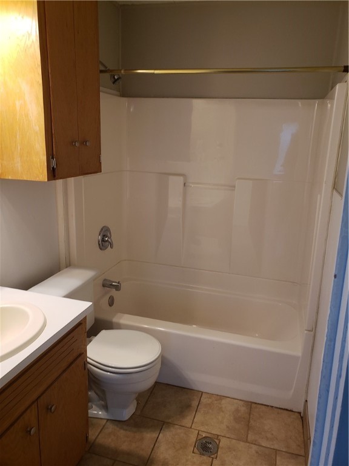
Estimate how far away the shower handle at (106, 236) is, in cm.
250.7
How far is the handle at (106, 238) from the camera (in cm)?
250.7
